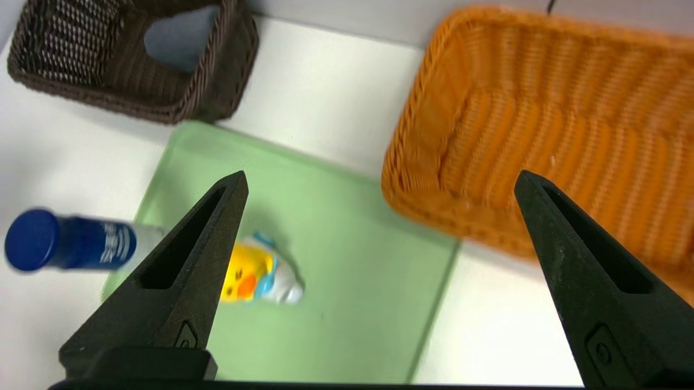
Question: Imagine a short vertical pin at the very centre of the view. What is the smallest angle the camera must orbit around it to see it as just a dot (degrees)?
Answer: 19

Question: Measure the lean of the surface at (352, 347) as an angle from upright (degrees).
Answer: 90

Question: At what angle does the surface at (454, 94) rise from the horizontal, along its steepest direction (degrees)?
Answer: 71

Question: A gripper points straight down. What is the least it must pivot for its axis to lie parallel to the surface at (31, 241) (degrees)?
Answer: 89

